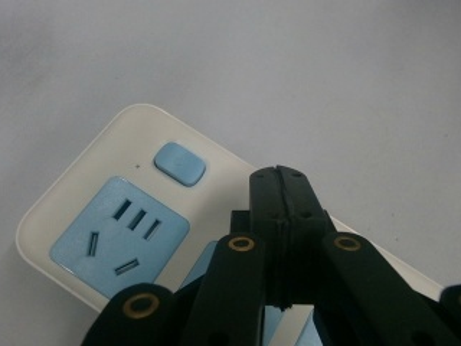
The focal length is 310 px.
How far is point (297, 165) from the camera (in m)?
0.159
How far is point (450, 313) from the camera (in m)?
0.052
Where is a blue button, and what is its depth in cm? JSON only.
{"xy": [180, 163], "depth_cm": 11.9}
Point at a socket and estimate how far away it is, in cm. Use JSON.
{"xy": [120, 238], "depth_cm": 10.8}
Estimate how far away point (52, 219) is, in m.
0.107
